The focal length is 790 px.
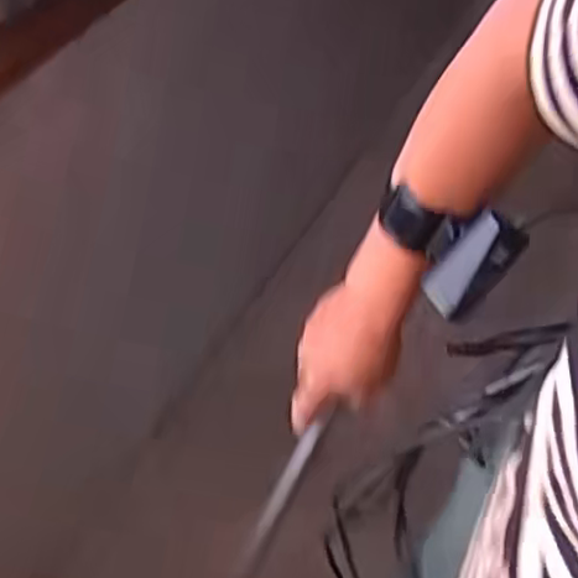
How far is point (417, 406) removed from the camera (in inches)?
26.28

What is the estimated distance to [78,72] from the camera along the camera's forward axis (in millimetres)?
776

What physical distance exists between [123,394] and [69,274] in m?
0.176

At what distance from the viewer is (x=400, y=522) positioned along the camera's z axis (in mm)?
630

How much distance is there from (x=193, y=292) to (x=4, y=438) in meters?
0.293

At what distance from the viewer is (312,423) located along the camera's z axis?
0.629 metres

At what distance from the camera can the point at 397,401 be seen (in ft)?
2.184

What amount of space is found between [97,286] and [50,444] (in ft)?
0.707

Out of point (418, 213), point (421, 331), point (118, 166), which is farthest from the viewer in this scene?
point (118, 166)

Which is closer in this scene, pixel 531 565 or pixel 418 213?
pixel 531 565

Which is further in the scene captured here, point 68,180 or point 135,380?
point 135,380

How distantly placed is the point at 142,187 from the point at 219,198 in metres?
0.086

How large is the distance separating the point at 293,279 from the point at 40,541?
0.451 metres

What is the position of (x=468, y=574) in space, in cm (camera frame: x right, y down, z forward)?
(9.8, 15.3, 43.8)

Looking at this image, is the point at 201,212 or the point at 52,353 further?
the point at 52,353

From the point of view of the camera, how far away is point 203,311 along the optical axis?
1003 millimetres

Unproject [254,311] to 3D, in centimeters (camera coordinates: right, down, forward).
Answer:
(-4.2, 2.6, 100.5)

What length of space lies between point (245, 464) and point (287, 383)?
124 millimetres

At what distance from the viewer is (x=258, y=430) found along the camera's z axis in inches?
42.13

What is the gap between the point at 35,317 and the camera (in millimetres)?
992

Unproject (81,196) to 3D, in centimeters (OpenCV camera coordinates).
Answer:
(-23.1, -10.6, 90.3)

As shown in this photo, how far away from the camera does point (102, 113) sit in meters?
0.820

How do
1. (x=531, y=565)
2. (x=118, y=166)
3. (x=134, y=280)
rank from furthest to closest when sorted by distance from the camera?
(x=134, y=280) > (x=118, y=166) > (x=531, y=565)
